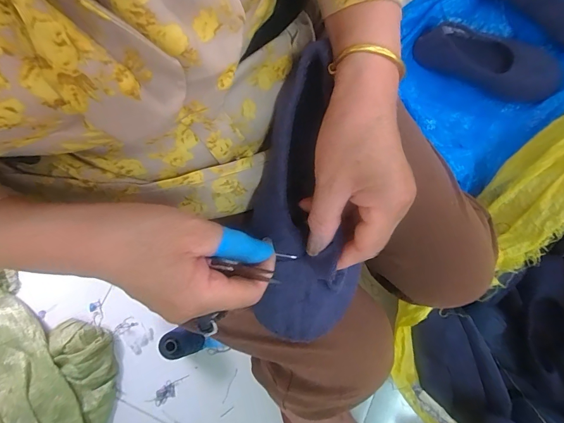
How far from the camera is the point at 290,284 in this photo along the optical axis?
281mm

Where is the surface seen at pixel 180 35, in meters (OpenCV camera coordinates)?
(-0.048, -0.084, 0.172)

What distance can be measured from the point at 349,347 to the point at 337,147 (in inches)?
7.28

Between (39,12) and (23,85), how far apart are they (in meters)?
0.034

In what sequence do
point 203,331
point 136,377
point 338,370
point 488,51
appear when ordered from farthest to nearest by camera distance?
point 136,377 → point 488,51 → point 338,370 → point 203,331

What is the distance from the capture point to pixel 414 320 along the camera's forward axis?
18.92 inches

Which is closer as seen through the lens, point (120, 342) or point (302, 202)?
point (302, 202)

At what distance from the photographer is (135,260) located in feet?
0.711

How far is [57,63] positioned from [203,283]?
13.4cm

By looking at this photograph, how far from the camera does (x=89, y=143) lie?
0.243m

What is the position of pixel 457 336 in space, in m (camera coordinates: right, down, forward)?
(0.322, 0.228, 0.624)

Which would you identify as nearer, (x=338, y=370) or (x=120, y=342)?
(x=338, y=370)

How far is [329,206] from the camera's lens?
0.795ft

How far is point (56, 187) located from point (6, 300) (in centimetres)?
68.8

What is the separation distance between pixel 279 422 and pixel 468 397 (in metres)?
0.368

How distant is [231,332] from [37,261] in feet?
0.531

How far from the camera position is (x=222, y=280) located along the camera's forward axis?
0.751ft

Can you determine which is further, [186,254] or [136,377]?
[136,377]

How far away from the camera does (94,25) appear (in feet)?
0.554

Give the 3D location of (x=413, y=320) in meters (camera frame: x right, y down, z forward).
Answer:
(0.184, 0.152, 0.482)

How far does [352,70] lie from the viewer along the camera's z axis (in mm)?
231

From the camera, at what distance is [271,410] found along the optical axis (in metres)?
0.721

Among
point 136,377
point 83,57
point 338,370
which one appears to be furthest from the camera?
point 136,377
